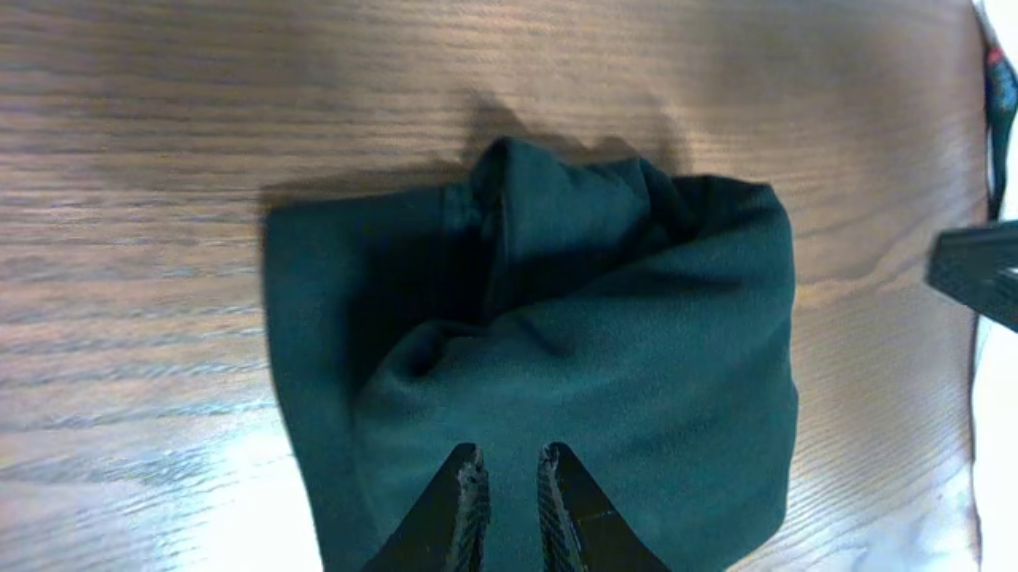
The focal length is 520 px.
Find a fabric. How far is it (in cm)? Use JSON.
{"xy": [532, 307], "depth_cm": 16.9}
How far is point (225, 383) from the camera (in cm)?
18.2
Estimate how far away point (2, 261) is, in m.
0.15
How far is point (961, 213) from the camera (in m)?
0.42
